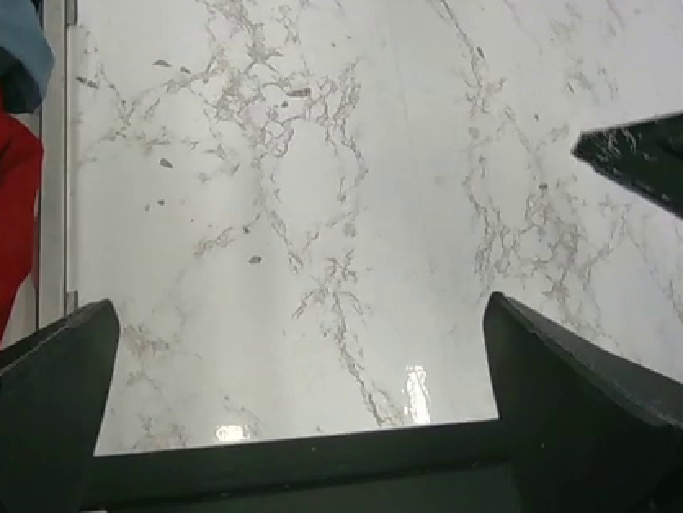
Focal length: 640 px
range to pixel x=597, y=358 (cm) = 10.6
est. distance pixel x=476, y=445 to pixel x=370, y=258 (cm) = 18.3
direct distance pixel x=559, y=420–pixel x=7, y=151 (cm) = 35.2
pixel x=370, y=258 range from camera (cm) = 56.2
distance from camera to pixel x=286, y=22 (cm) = 59.4
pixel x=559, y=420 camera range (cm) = 10.8
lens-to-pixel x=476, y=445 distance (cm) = 56.0
